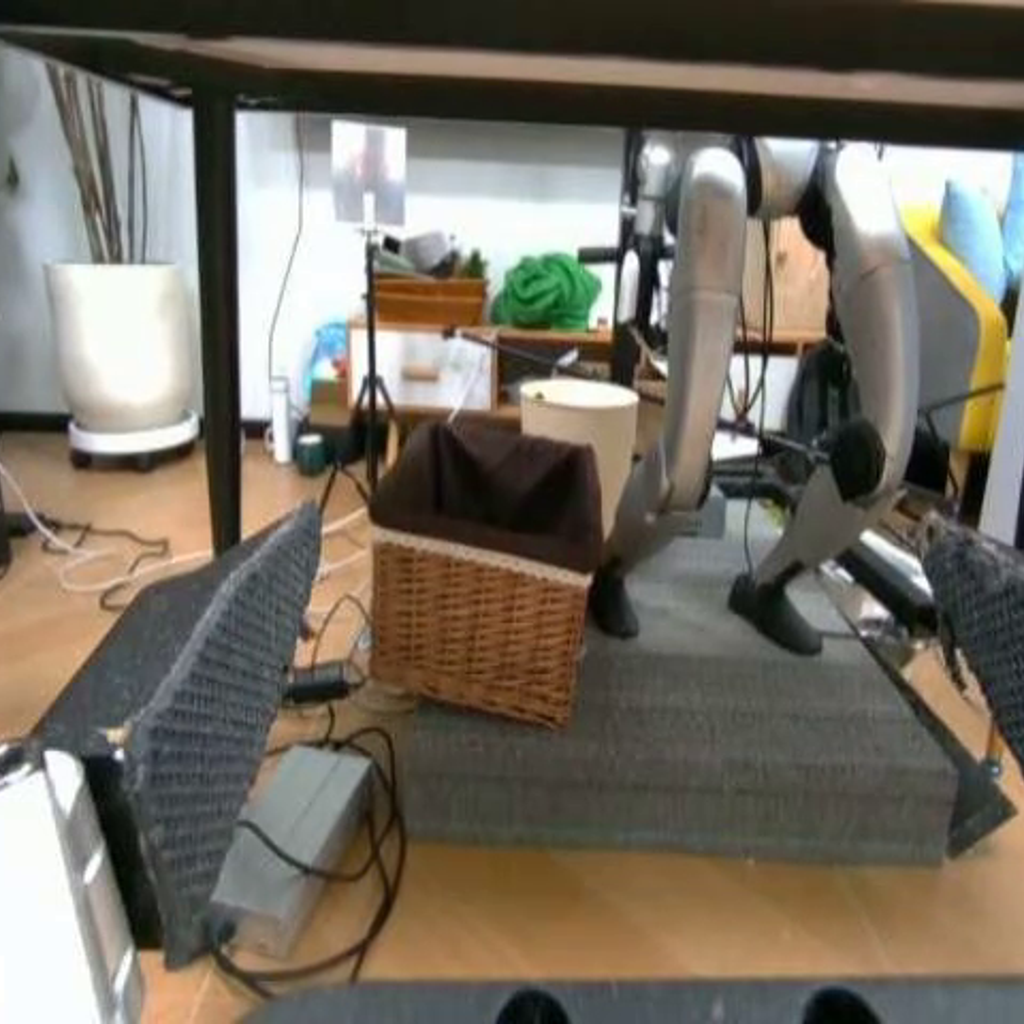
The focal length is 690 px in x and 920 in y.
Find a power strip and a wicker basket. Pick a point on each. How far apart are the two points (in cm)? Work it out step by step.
Power strip: at (310, 809), depth ≈ 92.0 cm
Wicker basket: at (476, 628), depth ≈ 94.9 cm
Difference in the image plane ≈ 28.4 cm
Depth difference = 94.9 - 92.0 = 2.9 cm
Total distance = √(difference in the image plane² + depth difference²) = √(28.4² + 2.9²) = 28.5 cm
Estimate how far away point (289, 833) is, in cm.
88.4
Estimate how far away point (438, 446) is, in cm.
126.9
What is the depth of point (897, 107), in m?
0.862
